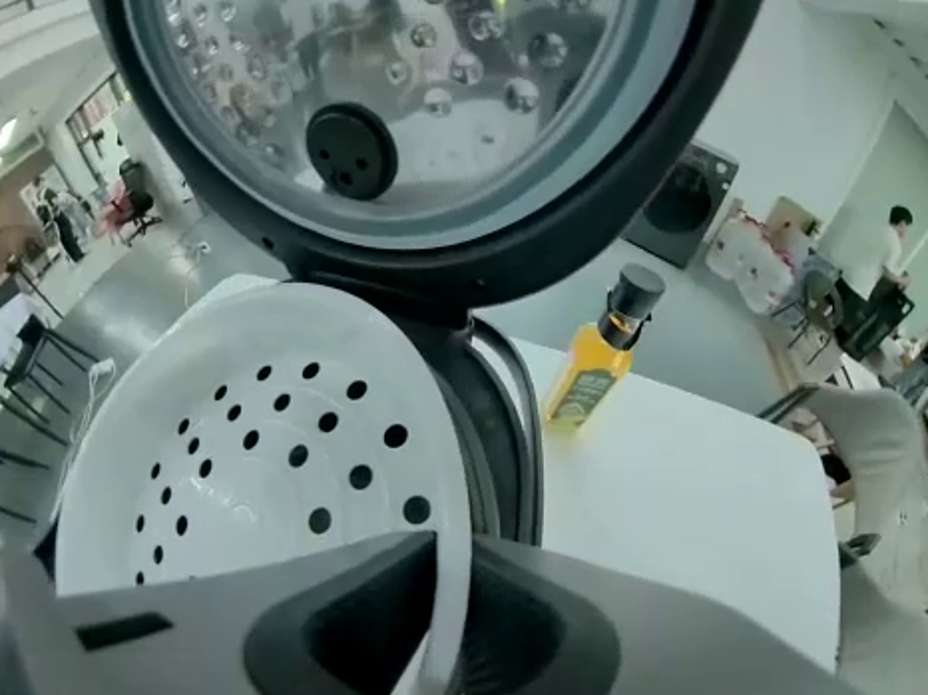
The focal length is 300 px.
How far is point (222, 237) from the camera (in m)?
2.05
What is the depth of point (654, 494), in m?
0.32
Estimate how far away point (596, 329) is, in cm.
24.6
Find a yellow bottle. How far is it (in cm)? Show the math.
Location: (600, 353)
Opposite edges: (574, 336), (630, 364)
Size in pixels = sqrt((630 - 574)^2 + (364 - 336)^2) = 63 px
Actual size ≈ 5.5 cm
Distance from the camera = focal length * actual size / size in pixels = 300 * 5.5 / 63 = 26.2 cm
